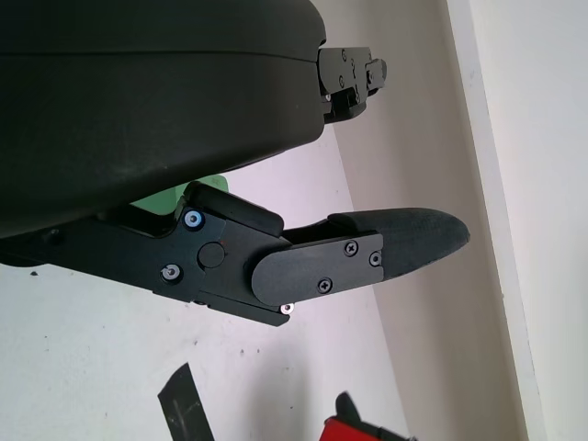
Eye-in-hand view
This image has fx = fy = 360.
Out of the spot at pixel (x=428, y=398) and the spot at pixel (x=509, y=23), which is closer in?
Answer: the spot at pixel (x=509, y=23)
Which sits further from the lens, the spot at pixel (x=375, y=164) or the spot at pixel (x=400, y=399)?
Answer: the spot at pixel (x=400, y=399)
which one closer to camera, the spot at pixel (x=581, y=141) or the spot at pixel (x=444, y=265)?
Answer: the spot at pixel (x=581, y=141)
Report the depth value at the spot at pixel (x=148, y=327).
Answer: 20.1 cm
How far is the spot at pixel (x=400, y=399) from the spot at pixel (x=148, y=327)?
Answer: 65.2 cm
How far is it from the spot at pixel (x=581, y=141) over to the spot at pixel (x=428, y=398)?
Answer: 51.8 cm
